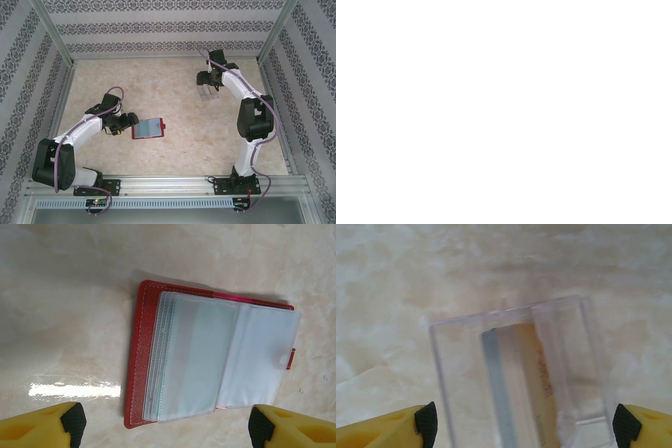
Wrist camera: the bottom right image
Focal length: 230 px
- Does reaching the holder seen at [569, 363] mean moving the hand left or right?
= right
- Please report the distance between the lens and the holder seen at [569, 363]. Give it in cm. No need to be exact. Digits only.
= 20
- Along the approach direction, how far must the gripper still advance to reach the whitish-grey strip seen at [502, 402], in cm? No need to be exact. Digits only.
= 3
